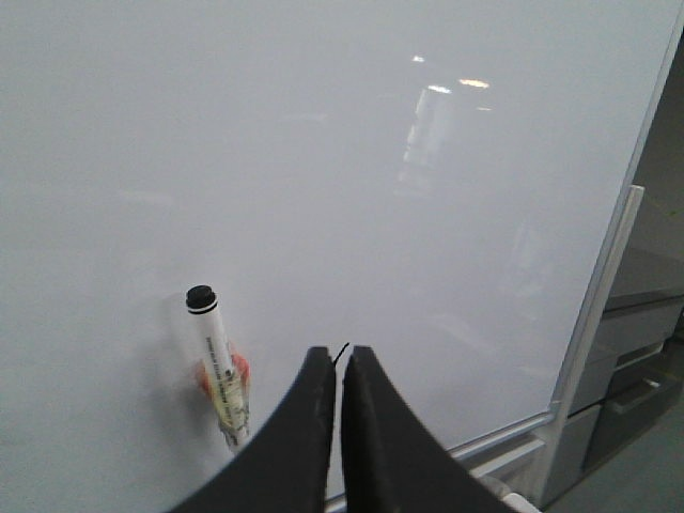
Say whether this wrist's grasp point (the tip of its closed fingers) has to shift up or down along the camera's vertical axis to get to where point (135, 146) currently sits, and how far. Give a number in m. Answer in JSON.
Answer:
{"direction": "up", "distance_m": 0.074}

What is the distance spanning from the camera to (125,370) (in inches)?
10.91

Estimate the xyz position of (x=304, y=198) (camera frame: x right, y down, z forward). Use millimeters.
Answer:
(-23, -22, 320)

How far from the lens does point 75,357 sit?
258mm

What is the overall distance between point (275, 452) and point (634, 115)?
0.628 meters

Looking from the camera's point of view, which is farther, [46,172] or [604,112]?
[604,112]

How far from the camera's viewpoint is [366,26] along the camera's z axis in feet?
1.026

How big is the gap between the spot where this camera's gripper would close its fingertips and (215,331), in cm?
17.5

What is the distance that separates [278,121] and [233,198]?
49 millimetres

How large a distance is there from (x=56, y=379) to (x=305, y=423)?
0.222 metres

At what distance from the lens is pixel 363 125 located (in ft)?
1.096

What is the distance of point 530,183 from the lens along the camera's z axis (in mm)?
487

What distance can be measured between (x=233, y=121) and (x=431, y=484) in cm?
23.7

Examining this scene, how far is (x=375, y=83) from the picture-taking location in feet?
1.085

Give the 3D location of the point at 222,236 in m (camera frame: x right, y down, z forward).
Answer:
(-0.066, 0.001, 0.291)

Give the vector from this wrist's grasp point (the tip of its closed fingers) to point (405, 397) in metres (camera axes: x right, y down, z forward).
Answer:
(0.055, 0.108, 0.345)

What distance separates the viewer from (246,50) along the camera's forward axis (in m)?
0.268

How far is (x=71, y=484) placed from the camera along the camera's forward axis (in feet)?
0.908

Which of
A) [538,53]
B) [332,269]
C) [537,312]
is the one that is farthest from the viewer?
[537,312]

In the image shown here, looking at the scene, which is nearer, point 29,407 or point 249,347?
point 29,407

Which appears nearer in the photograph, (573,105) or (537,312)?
(573,105)

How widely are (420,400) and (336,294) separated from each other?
6.95 inches

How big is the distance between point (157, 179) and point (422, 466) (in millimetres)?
220

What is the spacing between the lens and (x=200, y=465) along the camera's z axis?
330 millimetres

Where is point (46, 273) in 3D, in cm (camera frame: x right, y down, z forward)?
(-13.3, 1.7, 23.8)

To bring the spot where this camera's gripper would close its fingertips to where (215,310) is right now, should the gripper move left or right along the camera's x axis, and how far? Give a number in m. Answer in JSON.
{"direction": "left", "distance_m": 0.066}

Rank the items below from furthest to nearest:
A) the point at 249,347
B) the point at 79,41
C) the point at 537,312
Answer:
1. the point at 537,312
2. the point at 249,347
3. the point at 79,41
